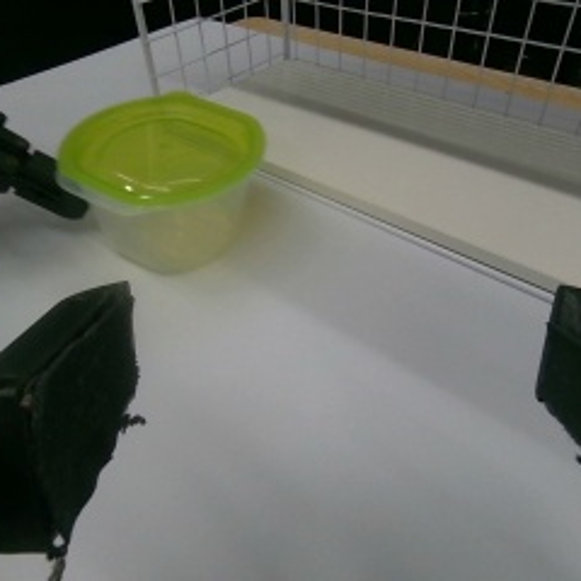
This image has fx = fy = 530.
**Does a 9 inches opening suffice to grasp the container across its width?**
Yes.

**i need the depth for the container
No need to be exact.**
Its depth is about 12 inches.

